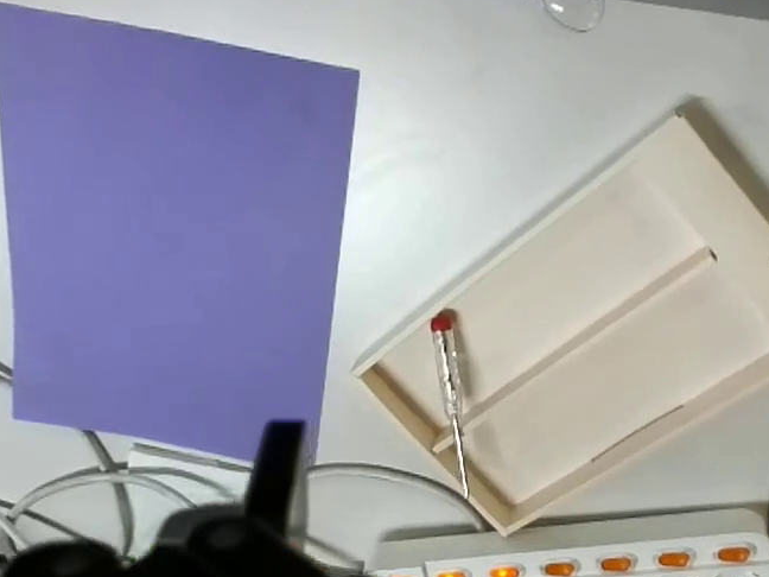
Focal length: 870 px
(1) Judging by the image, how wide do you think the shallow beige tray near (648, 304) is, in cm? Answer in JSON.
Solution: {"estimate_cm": 18.5}
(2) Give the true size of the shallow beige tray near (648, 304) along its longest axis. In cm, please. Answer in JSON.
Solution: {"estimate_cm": 28.4}
